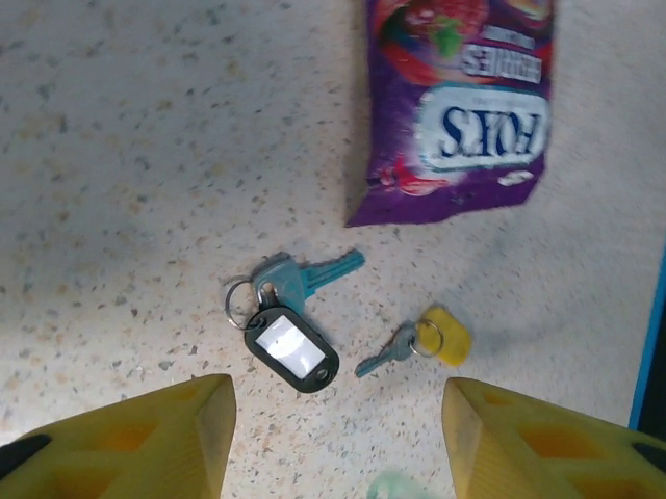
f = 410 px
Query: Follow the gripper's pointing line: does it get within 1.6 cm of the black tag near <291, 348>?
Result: Nope
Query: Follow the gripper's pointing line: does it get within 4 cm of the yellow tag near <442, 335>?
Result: Nope
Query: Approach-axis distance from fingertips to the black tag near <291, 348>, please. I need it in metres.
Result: 0.054
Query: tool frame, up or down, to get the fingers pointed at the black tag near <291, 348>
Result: down
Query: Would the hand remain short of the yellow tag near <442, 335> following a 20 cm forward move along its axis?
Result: Nope
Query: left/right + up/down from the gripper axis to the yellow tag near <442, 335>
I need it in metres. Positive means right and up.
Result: [0.052, -0.059]
